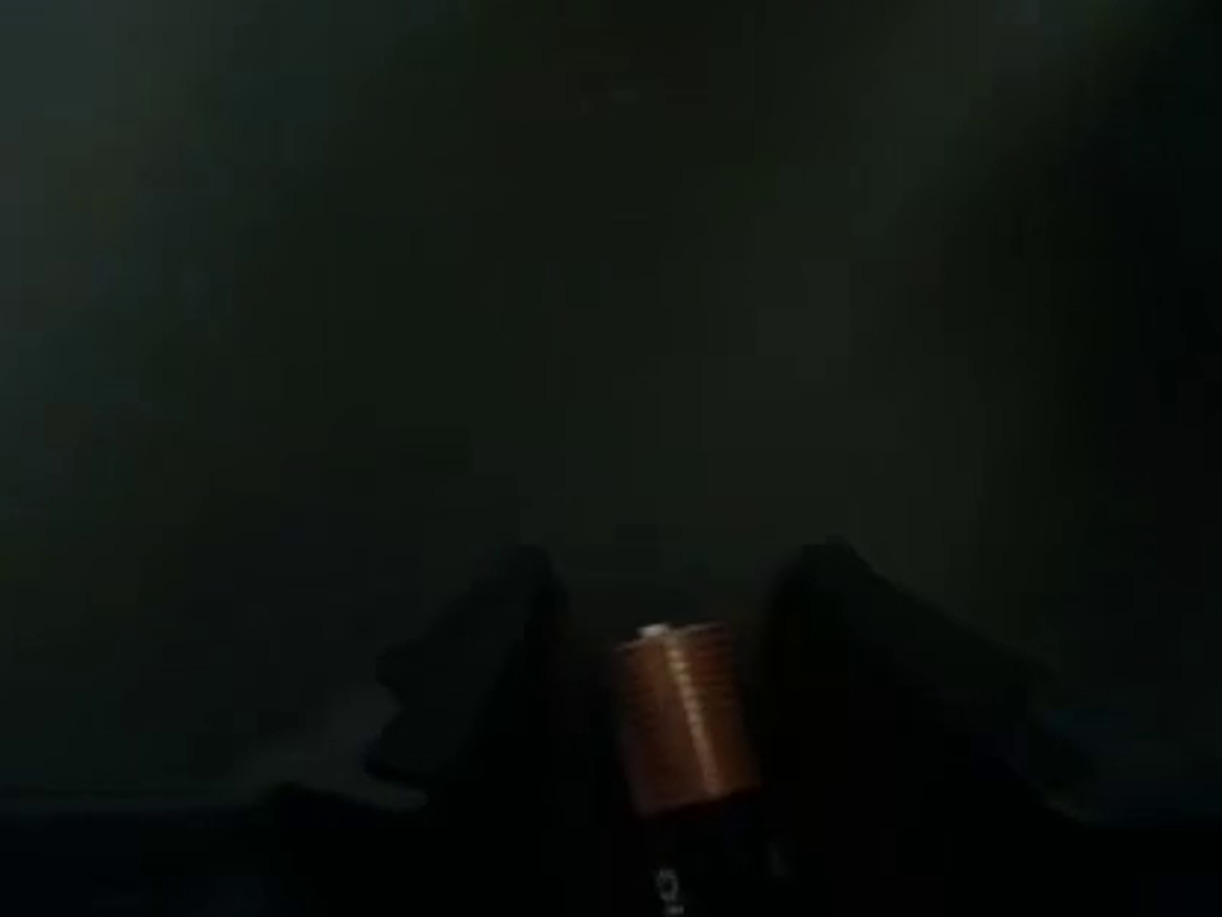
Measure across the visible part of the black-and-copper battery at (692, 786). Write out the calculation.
Real span ≈ 1.3 cm
Endpoints: (630, 799), (758, 774)
Apparent span = √((758 − 630)² + (799 − 774)²) = 130 px
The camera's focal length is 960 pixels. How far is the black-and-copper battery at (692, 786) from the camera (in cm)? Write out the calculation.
Distance = focal length × real span / apparent span = 960 × 1.3 / 130 = 9.6 cm
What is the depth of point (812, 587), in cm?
9.4
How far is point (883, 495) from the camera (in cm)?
10.5
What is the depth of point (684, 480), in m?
0.107
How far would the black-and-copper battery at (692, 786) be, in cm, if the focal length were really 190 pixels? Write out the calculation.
Distance = focal length × real span / apparent span = 190 × 1.3 / 130 = 1.9 cm
